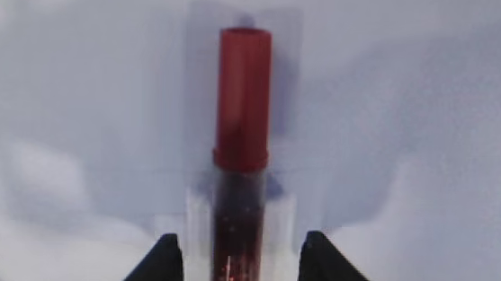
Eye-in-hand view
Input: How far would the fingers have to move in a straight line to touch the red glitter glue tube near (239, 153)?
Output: 3 cm
